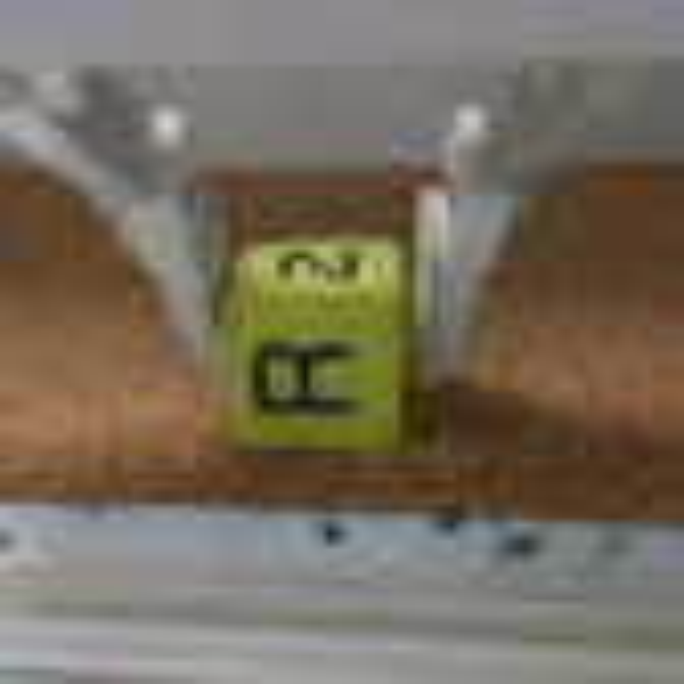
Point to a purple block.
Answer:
I can't tell, because I don't see any purple block.
